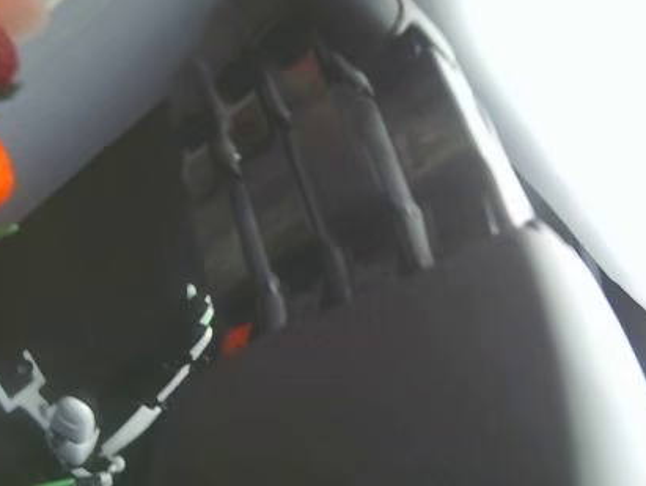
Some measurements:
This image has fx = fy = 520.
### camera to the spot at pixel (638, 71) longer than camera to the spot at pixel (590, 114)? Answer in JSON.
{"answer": false}

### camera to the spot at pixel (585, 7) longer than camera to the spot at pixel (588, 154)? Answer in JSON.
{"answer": false}

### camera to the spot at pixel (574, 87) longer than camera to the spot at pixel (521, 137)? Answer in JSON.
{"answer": false}

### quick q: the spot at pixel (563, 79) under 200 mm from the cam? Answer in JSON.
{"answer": false}

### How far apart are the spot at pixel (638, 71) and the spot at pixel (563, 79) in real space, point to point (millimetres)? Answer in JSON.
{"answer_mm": 55}

